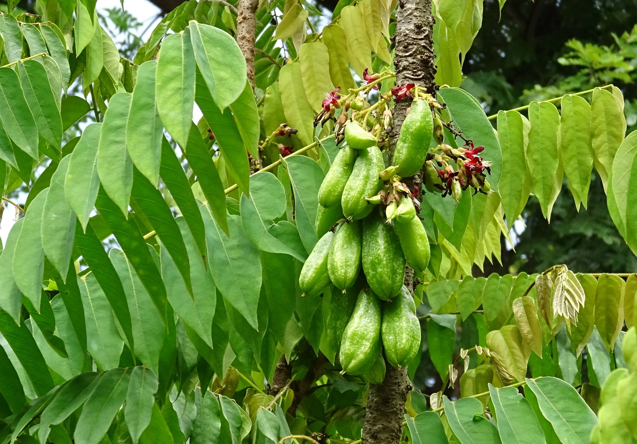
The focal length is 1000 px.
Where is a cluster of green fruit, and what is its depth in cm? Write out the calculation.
Position in the image: (372, 247)
Edges: (364, 377), (414, 102)
Size in the image = sqrt((414 - 364)^2 + (377 - 102)^2) = 280 px
True size ≈ 17.7 cm
Distance from the camera = focal length * true size / size in the image = 1000 * 17.7 / 280 = 63.2 cm
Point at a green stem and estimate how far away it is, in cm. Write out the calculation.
Position in the image: (554, 100)
Edges: (486, 118), (611, 84)
Size in the image = sqrt((611 - 486)^2 + (118 - 84)^2) = 130 px
True size ≈ 11.0 cm
Distance from the camera = focal length * true size / size in the image = 1000 * 11.0 / 130 = 84.6 cm
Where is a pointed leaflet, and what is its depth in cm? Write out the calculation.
Position in the image: (134, 250)
Edges: (100, 190), (164, 322)
Size in the image = sqrt((164 - 100)^2 + (322 - 190)^2) = 147 px
True size ≈ 9.3 cm
Distance from the camera = focal length * true size / size in the image = 1000 * 9.3 / 147 = 63.3 cm
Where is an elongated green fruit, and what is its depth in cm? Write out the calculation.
Position in the image: (382, 257)
Edges: (374, 214), (389, 299)
Size in the image = sqrt((389 - 374)^2 + (299 - 214)^2) = 86 px
True size ≈ 5.4 cm
Distance from the camera = focal length * true size / size in the image = 1000 * 5.4 / 86 = 62.8 cm
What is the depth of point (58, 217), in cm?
62.5
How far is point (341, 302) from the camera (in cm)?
65.8
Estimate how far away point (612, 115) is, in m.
0.797
